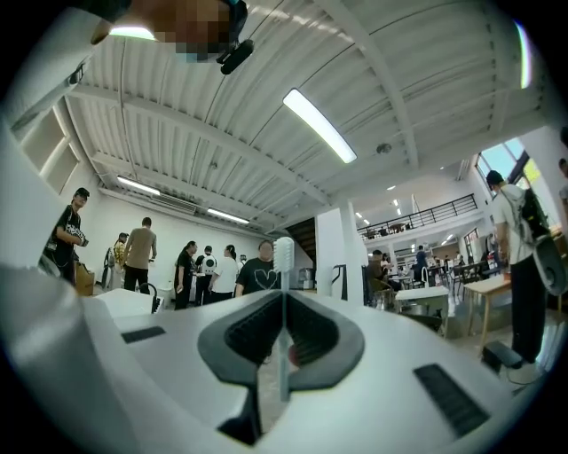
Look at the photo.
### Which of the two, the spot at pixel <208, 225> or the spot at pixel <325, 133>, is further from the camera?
Looks like the spot at pixel <208, 225>.

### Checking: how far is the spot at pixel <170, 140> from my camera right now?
Approximately 1.46 m.

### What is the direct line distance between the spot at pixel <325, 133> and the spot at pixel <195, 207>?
It comes to 3.43 m.

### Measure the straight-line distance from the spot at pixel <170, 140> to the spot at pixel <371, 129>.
Roughly 2.87 m.

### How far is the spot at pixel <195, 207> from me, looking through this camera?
Roughly 3.16 m.

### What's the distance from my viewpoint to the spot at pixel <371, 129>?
Close to 1.33 m.

